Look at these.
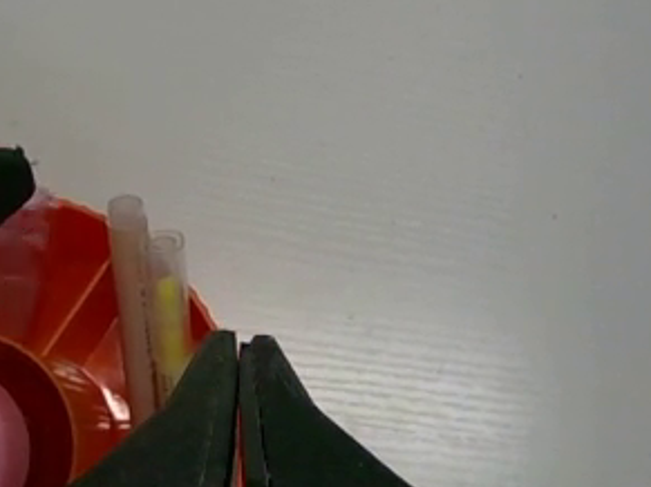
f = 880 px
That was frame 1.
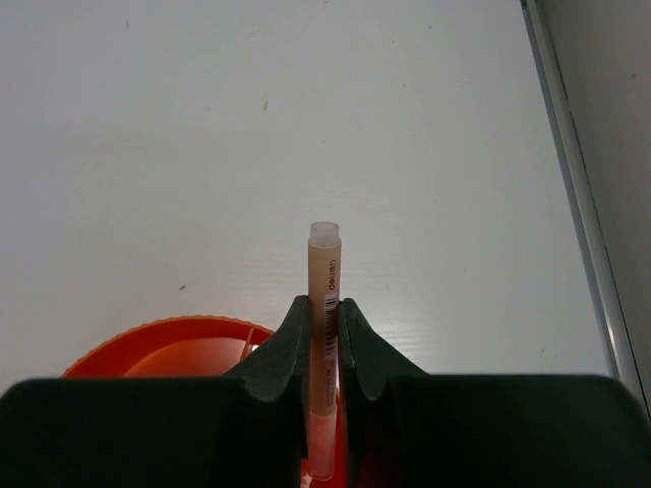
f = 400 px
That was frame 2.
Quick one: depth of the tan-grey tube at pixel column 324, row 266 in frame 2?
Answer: 12.3 cm
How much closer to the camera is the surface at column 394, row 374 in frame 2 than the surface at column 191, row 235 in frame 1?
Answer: 27.2 cm
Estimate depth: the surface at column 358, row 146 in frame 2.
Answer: 33.9 cm
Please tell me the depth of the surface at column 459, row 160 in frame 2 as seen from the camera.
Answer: 35.4 cm
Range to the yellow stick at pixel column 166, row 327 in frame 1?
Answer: 25.1 cm
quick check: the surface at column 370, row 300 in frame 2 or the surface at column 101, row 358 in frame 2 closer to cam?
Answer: The surface at column 101, row 358 in frame 2
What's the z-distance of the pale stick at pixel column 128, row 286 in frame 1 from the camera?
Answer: 25.0 cm
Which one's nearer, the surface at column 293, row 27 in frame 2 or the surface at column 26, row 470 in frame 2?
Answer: The surface at column 26, row 470 in frame 2
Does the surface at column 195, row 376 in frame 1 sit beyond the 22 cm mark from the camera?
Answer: No
